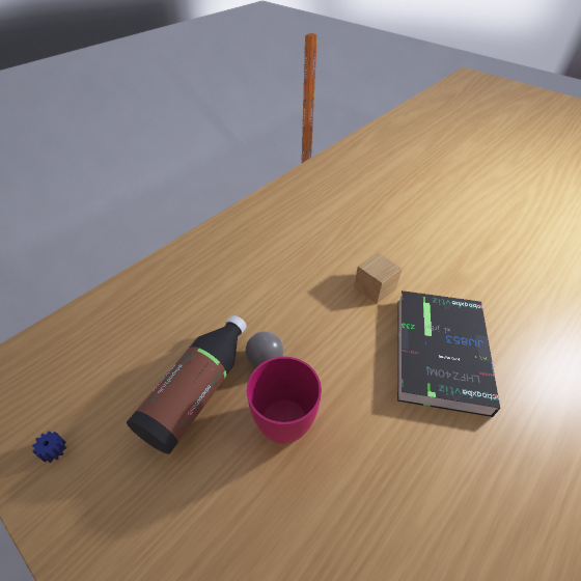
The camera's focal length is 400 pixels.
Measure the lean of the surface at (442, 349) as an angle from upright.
Around 90 degrees
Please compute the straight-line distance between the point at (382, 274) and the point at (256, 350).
Around 0.25 m
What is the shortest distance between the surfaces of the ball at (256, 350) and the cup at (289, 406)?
Around 0.03 m
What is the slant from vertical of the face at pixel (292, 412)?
Around 90 degrees
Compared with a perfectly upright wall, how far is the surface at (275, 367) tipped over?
Around 2 degrees
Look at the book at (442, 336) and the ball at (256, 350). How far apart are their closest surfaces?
Around 0.17 m
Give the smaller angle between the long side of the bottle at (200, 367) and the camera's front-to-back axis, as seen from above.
Around 28 degrees
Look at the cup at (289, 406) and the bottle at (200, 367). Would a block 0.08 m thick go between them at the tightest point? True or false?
False
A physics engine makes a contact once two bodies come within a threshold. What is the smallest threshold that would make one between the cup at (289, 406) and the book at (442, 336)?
Around 0.12 m
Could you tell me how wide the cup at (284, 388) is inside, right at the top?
Around 0.08 m
